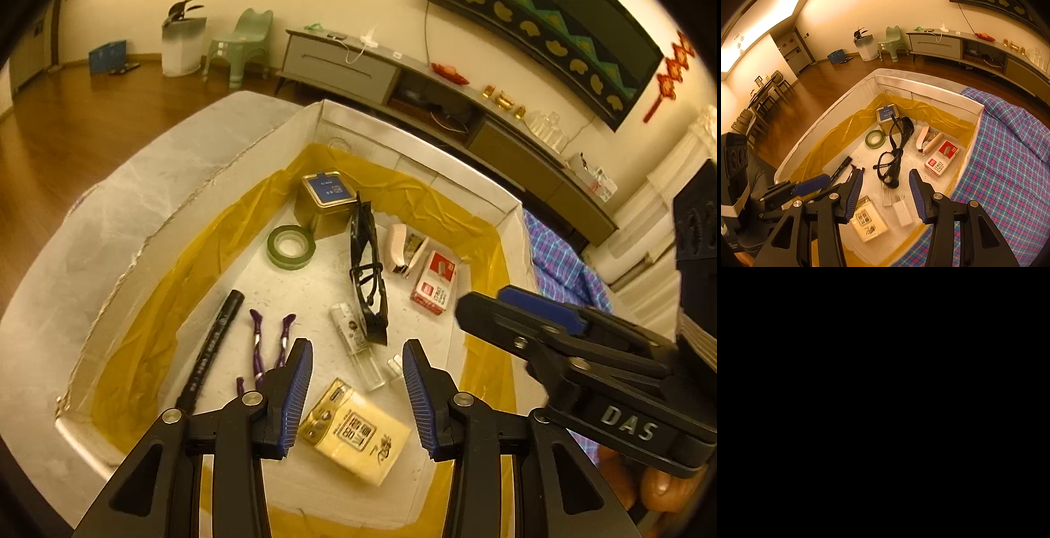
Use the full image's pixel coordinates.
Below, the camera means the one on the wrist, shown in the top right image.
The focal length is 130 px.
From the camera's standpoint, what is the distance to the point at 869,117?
28.9 centimetres

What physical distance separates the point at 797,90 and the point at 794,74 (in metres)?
1.156

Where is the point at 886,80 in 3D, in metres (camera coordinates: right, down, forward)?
(0.002, -0.116, 0.232)

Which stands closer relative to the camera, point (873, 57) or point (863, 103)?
point (863, 103)

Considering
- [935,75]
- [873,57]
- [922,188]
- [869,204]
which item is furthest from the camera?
[873,57]

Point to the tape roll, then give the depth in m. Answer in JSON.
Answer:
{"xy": [875, 140], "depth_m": 0.296}

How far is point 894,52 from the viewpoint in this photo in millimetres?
1431

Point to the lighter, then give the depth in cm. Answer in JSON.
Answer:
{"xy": [887, 197], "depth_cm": 21.6}

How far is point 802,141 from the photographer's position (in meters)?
0.192

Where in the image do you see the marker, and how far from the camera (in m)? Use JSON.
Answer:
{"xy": [842, 166], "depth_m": 0.272}

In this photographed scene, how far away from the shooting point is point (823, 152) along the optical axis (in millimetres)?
235

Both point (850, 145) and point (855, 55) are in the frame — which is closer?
point (850, 145)

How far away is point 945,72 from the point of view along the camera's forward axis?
3.758 ft

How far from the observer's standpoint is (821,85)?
1.899 metres

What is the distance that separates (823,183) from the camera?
0.153 m

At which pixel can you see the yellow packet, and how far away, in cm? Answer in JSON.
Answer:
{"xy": [869, 223], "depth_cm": 17.4}

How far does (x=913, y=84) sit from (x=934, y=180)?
0.565 feet

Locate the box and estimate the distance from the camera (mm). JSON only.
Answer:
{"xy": [928, 90], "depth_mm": 181}

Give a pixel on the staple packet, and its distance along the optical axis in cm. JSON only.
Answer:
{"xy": [942, 158], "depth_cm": 21.4}

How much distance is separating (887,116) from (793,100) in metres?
2.820

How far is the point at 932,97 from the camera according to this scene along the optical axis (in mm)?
184

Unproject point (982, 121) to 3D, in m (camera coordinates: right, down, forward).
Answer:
(0.240, -0.045, 0.242)

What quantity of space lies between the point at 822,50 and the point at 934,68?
3.487 m
